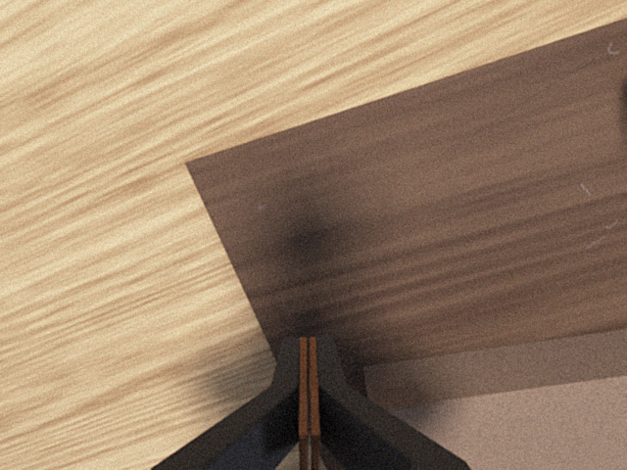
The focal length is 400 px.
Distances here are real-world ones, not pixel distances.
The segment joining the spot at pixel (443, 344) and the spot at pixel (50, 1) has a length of 15.7cm.
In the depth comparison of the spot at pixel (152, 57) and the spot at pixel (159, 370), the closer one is the spot at pixel (152, 57).
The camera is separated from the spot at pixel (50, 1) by 10.0cm.
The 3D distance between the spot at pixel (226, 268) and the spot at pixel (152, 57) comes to 6.6cm.
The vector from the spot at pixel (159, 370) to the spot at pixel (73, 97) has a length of 9.9cm.
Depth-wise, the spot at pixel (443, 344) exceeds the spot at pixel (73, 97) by 3.6cm.
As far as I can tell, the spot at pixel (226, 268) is 13.2cm from the camera.
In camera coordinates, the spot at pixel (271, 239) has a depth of 12.7cm.
